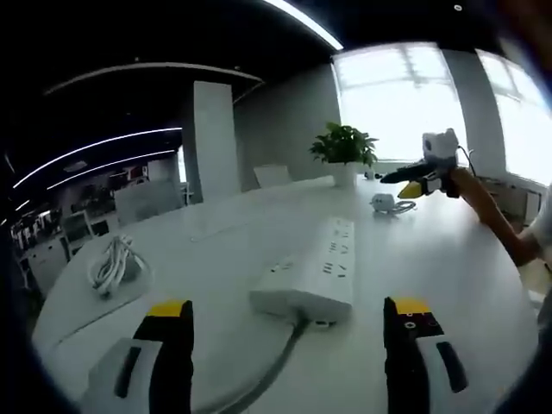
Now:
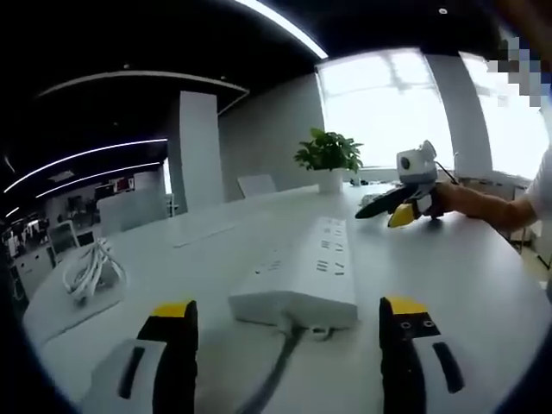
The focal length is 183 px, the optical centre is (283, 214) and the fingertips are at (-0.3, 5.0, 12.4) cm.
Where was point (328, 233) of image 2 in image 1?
[337, 235]
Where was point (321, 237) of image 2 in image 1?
[329, 239]
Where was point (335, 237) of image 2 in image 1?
[342, 239]
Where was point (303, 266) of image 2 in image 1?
[310, 268]
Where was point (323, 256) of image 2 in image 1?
[330, 258]
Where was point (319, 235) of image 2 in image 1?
[328, 237]
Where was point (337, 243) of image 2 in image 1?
[344, 245]
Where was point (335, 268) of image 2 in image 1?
[339, 270]
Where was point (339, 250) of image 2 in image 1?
[344, 252]
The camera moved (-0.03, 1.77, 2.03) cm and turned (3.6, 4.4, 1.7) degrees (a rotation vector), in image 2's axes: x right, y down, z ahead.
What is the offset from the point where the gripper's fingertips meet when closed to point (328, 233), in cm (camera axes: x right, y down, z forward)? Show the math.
In image 1: (337, 235)
Lens distortion: small
Without the rotation = (337, 235) rotated by (-3.6, -4.4, -1.7) degrees = (323, 245)
Parallax in y = 245 - 233 = 12 px
Pixels from centre = 245 - 214 = 31 px
Depth = (focal length * move down - pixels from centre * move ahead) / parallax = (183 * 1.77 - 31 * 2.03) / 12 = (323.91 - 62.93) / 12 = 260.98 / 12 = 21.7 cm
Right of the camera ~ 5.6 cm
Down from the camera ~ 2.4 cm
From the fingertips = (right, down, depth) - fingertips = (5.6, 2.4, 21.7) - (-0.3, 5.0, 12.4) = (5.9, -2.6, 9.3) cm
Would the fingertips close on that exact spot? no
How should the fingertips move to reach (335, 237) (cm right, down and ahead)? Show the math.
In image 1: (342, 239)
Lens distortion: small
Without the rotation = (342, 239) rotated by (-3.6, -4.4, -1.7) degrees = (328, 249)
Parallax in y = 249 - 237 = 12 px
Pixels from centre = 249 - 214 = 35 px
Depth = (focal length * move down - pixels from centre * move ahead) / parallax = (183 * 1.77 - 35 * 2.03) / 12 = (323.91 - 71.05) / 12 = 252.86 / 12 = 21.1 cm
Right of the camera ~ 6.2 cm
Down from the camera ~ 2.8 cm
From the fingertips = (right, down, depth) - fingertips = (6.2, 2.8, 21.1) - (-0.3, 5.0, 12.4) = (6.5, -2.2, 8.7) cm
Would the fingertips close on that exact spot? no
